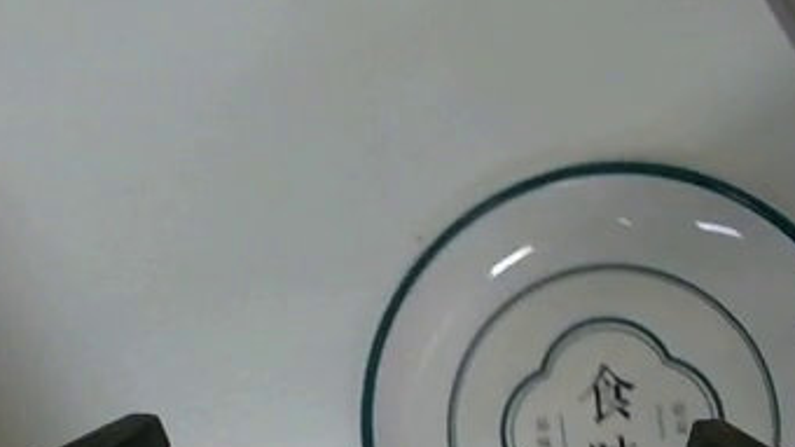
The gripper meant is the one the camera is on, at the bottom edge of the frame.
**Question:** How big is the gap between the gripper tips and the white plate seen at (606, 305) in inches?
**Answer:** approximately 7.6 inches

